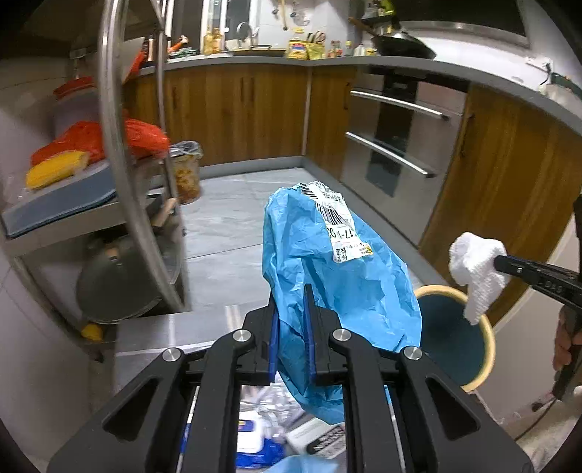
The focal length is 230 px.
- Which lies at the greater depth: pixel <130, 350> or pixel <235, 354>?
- The farther one is pixel <130, 350>.
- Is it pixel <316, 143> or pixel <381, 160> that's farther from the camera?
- I'd go with pixel <316, 143>.
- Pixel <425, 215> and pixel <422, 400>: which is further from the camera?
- Looks like pixel <425, 215>.
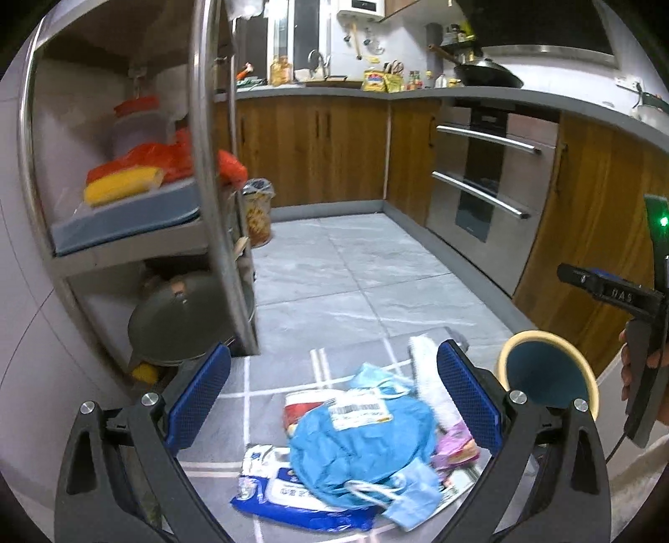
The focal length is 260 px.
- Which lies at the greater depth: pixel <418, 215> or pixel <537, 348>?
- The farther one is pixel <418, 215>.
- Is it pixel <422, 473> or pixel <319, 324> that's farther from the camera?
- I'd go with pixel <319, 324>.
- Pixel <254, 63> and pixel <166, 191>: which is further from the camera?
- Looks like pixel <254, 63>.
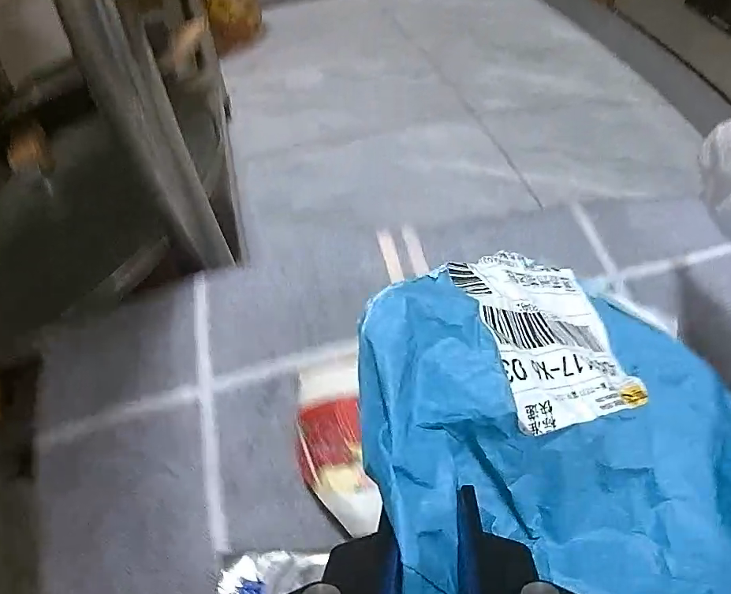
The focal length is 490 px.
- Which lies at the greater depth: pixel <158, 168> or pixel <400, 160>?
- The farther one is pixel <400, 160>.
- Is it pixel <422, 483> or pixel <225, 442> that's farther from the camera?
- I'd go with pixel <225, 442>.
